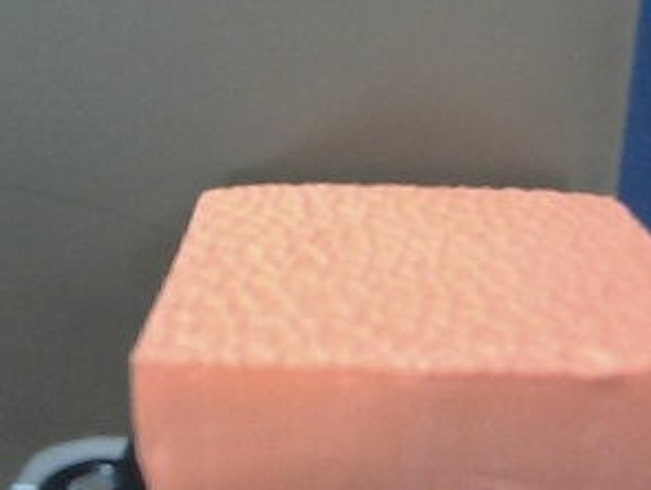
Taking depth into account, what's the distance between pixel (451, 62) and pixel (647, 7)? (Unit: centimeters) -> approx. 2.9 centimetres
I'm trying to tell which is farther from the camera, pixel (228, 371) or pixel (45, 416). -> pixel (45, 416)
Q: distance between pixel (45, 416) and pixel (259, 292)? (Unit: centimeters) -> approx. 6.9 centimetres
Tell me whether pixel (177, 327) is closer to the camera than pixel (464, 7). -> yes
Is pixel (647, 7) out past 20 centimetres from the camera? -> no
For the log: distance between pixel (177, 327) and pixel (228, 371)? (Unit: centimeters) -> approx. 1.0 centimetres
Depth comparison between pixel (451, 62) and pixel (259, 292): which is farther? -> pixel (451, 62)
